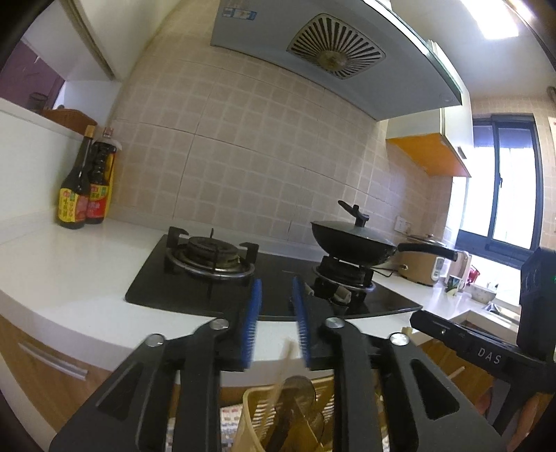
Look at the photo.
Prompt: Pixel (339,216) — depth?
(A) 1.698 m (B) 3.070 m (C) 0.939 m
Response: (C)

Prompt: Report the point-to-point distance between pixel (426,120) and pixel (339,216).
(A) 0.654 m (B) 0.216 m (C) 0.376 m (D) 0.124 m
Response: (A)

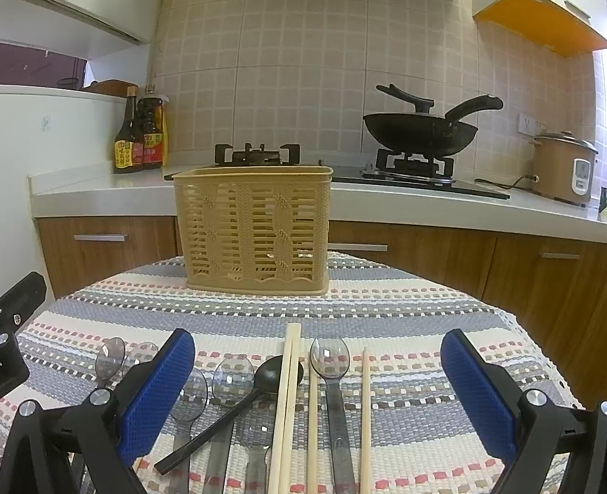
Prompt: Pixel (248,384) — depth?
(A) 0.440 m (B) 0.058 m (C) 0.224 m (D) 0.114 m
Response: (C)

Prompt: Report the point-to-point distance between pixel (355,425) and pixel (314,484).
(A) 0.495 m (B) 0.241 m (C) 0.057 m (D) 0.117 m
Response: (C)

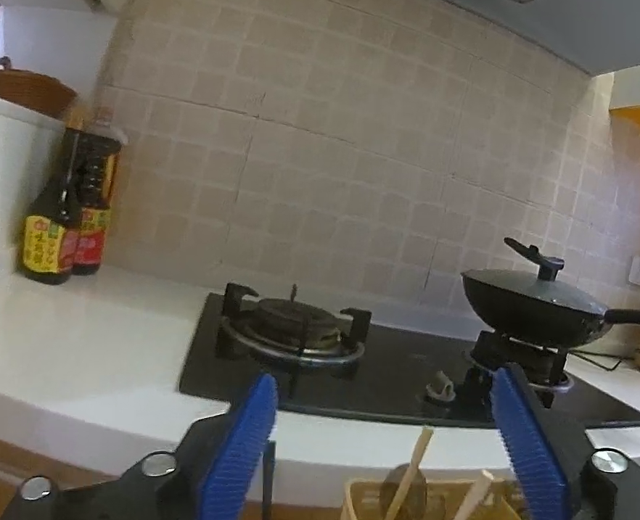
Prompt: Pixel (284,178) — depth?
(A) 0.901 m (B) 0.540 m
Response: (A)

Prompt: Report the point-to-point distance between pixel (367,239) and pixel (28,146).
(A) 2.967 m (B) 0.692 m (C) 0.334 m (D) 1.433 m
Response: (B)

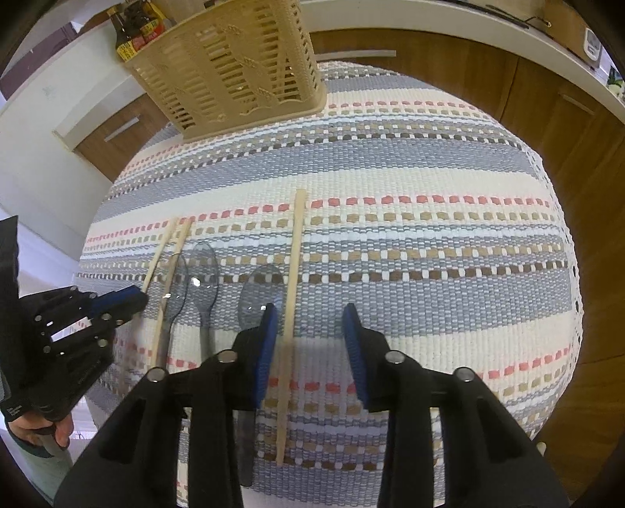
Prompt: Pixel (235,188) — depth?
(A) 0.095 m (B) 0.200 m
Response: (B)

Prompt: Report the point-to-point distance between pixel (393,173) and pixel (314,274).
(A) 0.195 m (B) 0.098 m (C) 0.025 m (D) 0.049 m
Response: (B)

